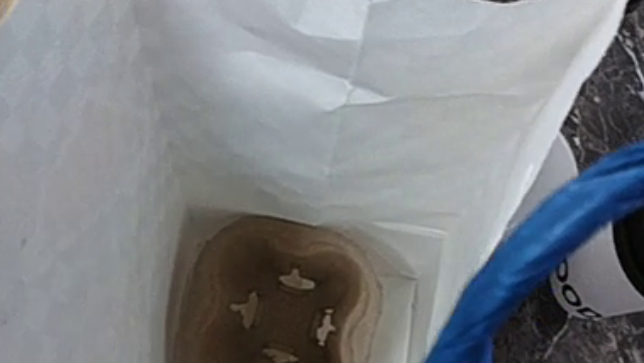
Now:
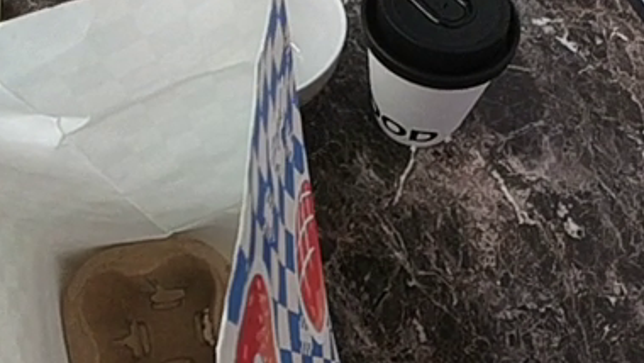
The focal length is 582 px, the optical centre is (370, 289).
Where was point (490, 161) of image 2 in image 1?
[620, 348]
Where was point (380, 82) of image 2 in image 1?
[601, 267]
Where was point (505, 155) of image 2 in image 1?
[632, 346]
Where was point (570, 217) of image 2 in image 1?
out of view
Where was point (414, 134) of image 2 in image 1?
[584, 310]
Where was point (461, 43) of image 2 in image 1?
out of view
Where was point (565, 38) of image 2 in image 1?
out of view
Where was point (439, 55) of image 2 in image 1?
out of view
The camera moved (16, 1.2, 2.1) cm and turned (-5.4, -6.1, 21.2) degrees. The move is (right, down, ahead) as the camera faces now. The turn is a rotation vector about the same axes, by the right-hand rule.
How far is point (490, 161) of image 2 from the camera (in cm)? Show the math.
Same point in image 1: (620, 348)
Lens distortion: too large to triangulate
Depth ~ 39.4 cm
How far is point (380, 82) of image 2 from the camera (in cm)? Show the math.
Same point in image 1: (601, 267)
Lens distortion: too large to triangulate
Depth ~ 32.0 cm
